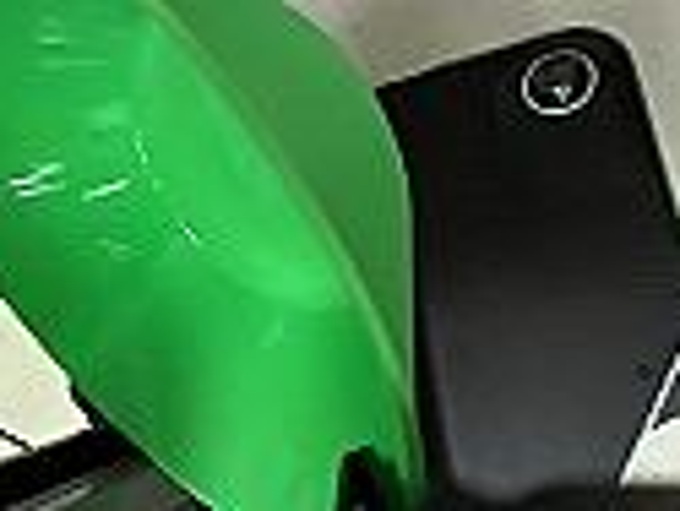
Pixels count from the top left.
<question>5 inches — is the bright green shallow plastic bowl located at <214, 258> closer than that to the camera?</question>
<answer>No</answer>
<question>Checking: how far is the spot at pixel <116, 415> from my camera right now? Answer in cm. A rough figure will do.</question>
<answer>20 centimetres</answer>
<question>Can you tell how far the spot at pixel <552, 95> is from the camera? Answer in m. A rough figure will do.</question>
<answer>0.41 metres</answer>
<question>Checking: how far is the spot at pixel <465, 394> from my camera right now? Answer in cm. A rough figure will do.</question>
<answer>42 centimetres</answer>
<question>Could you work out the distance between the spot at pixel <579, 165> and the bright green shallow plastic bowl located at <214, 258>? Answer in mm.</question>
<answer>321 millimetres</answer>
